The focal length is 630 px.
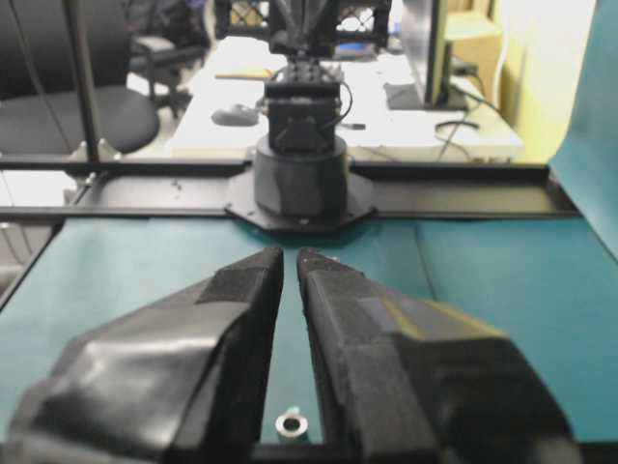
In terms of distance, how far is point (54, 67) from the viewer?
62.64 inches

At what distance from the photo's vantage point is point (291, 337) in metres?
0.531

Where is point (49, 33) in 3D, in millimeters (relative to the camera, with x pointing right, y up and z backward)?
(-629, 512, -1546)

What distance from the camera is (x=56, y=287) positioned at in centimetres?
57.7

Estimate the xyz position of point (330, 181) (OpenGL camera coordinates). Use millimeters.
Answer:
(26, 61, -640)

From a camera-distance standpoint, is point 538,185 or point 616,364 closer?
point 616,364

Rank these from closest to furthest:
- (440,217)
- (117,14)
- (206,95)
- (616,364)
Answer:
(616,364) → (440,217) → (206,95) → (117,14)

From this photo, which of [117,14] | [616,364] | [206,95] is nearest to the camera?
[616,364]

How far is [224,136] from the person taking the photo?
0.987 metres

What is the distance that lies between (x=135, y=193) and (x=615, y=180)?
53.0cm

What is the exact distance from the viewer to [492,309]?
56.2cm

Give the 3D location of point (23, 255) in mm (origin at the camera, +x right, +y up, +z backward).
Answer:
(-294, -15, -655)

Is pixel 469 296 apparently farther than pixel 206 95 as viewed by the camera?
No

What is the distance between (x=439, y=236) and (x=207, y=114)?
1.788 feet

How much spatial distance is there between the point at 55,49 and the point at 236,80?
0.606 meters

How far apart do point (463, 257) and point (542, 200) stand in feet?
0.639

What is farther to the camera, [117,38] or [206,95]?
[117,38]

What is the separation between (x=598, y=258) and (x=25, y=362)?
55.5 cm

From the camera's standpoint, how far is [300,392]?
0.478m

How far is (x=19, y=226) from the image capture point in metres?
0.699

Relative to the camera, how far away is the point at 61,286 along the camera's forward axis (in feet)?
1.898

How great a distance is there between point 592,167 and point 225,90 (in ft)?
2.328

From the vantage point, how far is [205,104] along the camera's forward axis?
3.621ft
